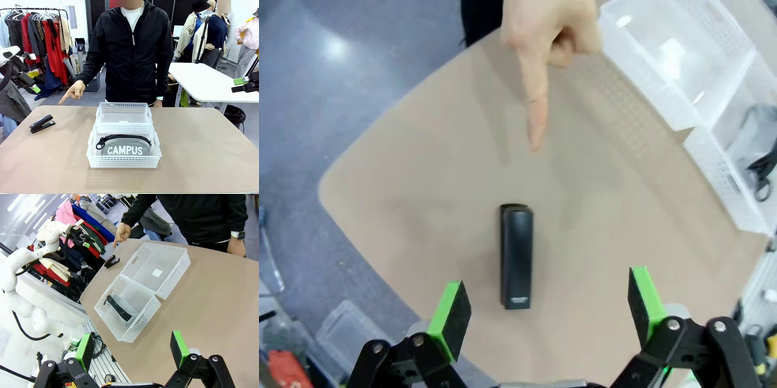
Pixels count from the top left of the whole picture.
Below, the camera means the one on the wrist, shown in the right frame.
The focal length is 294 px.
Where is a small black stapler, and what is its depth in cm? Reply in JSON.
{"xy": [516, 255], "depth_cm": 29.2}
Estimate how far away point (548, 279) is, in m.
0.347
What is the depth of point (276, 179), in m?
1.098
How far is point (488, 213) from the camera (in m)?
0.341
